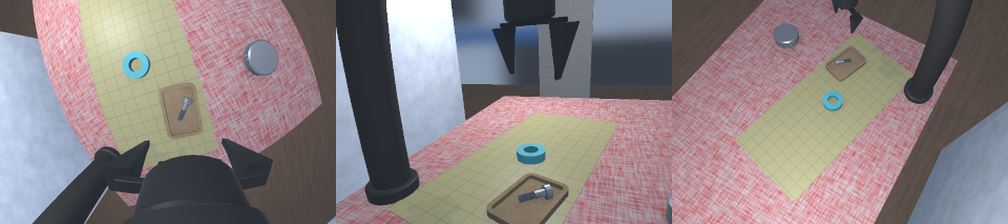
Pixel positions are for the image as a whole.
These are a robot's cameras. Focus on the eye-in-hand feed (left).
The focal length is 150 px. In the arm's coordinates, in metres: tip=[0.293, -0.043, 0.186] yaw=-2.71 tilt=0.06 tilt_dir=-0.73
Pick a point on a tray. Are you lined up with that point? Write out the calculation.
Tray: pixel (174, 109)
Going straight down, the gripper lands at: (184, 108)
Error right in the picture ≈ -0.024 m
Error up in the picture ≈ -0.005 m
Picture right, in the arm's axes = (cos(yaw), sin(yaw)) = (cos(-2.71), sin(-2.71)) = (-0.908, -0.418)
Picture up, in the arm's axes = (-sin(yaw), cos(yaw)) = (0.418, -0.908)
Move = error right × picture right + error up × picture up = -0.024 × (-0.908, -0.418) + (-0.005) × (0.418, -0.908) = (0.020, 0.015) m
Target = tip + move = (0.293, -0.043) + (0.020, 0.015) = (0.313, -0.028) m
Distance to move = √(0.020² + 0.015²) = 0.025 m
Lined up (within 0.02 m)? 0.025 ≥ 0.02, so no
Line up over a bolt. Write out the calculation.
Bolt: pixel (184, 107)
Going straight down, the gripper lands at: (184, 108)
Error right in the picture ≈ 0.001 m
Error up in the picture ≈ 0.002 m
Picture right, in the arm's axes = (cos(yaw), sin(yaw)) = (cos(-2.71), sin(-2.71)) = (-0.908, -0.418)
Picture up, in the arm's axes = (-sin(yaw), cos(yaw)) = (0.418, -0.908)
Move = error right × picture right + error up × picture up = 0.001 × (-0.908, -0.418) + 0.002 × (0.418, -0.908) = (0.000, -0.002) m
Target = tip + move = (0.293, -0.043) + (0.000, -0.002) = (0.293, -0.045) m
Distance to move = √(0.000² + (-0.002)²) = 0.002 m
Already lined up (within 0.02 m)? 0.002 < 0.02, so yes
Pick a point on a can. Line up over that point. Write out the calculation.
Can: pixel (261, 58)
Going straight down, the gripper lands at: (184, 108)
Error right in the picture ≈ 0.176 m
Error up in the picture ≈ 0.112 m
Picture right, in the arm's axes = (cos(yaw), sin(yaw)) = (cos(-2.71), sin(-2.71)) = (-0.908, -0.418)
Picture up, in the arm's axes = (-sin(yaw), cos(yaw)) = (0.418, -0.908)
Move = error right × picture right + error up × picture up = 0.176 × (-0.908, -0.418) + 0.112 × (0.418, -0.908) = (-0.113, -0.175) m
Target = tip + move = (0.293, -0.043) + (-0.113, -0.175) = (0.180, -0.218) m
Distance to move = √((-0.113)² + (-0.175)²) = 0.208 m
Already lined up (within 0.02 m)? 0.208 ≥ 0.02, so no
